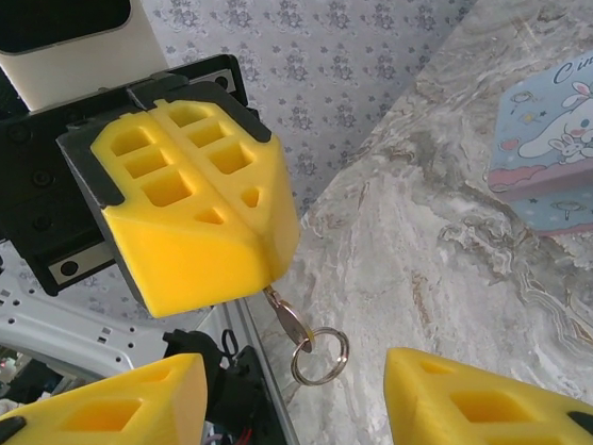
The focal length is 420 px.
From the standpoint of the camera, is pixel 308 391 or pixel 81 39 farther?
pixel 308 391

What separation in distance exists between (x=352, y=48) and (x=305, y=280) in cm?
42.5

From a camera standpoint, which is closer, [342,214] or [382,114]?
[342,214]

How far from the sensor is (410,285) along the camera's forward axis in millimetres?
456

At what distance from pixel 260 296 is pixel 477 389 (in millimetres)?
634

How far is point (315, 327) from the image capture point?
0.539m

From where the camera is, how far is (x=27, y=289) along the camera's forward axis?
0.419 meters

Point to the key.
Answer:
[289, 319]

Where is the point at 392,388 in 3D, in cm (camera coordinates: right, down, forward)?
(2.0, 3.4, 8.7)

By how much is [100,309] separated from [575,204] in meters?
0.726

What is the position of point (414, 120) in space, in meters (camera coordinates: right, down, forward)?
(0.182, -0.157, 0.640)

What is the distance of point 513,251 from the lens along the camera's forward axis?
38.2 cm

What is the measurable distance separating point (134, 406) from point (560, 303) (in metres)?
0.346

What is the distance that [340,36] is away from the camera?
724 millimetres

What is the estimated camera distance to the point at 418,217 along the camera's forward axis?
1.664 ft

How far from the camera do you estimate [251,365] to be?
578mm

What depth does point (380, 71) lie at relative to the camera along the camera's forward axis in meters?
0.767

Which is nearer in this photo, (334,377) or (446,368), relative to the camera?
(446,368)
